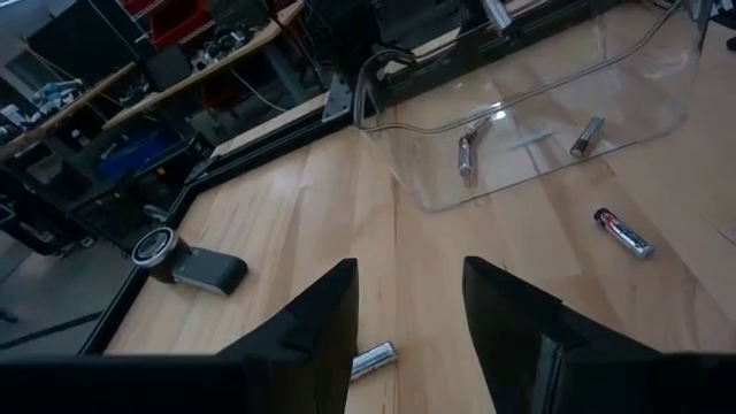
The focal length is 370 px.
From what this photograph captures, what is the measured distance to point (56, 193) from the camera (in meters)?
3.15

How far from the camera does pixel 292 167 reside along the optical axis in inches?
22.17

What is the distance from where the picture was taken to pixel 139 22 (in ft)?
10.60

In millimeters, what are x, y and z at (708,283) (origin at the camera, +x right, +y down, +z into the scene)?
(186, 40, 202)

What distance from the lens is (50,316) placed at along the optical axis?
2670 millimetres

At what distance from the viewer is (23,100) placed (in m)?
3.18

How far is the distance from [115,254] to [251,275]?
10.383 ft

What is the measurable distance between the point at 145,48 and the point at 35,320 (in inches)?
95.44

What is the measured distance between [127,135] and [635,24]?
11.922 ft

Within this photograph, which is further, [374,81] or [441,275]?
[374,81]

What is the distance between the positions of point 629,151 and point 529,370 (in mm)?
292

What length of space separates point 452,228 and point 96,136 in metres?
3.74

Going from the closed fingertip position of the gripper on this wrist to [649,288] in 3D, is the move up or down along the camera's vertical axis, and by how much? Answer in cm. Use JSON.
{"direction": "down", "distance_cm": 2.6}

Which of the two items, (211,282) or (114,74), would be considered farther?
(114,74)

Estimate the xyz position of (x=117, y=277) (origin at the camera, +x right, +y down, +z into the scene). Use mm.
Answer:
(-1786, 477, 2609)

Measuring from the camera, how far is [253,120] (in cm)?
340.5

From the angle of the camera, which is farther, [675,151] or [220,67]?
[220,67]

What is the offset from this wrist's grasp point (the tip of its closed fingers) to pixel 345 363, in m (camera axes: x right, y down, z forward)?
(-0.016, 0.016, -0.025)

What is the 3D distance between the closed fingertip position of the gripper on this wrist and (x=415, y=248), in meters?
0.22

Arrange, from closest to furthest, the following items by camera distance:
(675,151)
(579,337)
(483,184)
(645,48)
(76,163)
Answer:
1. (579,337)
2. (675,151)
3. (483,184)
4. (645,48)
5. (76,163)

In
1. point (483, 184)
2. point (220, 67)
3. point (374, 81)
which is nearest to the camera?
point (483, 184)

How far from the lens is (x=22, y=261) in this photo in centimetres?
371.3

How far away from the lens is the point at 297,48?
2.91 m

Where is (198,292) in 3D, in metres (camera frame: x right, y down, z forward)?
(-0.205, 0.098, 0.442)

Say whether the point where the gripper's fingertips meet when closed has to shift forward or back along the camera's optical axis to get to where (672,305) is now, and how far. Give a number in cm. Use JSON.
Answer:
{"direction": "forward", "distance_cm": 9.4}

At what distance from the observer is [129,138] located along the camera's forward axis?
313.5cm

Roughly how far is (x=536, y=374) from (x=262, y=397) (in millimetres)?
49
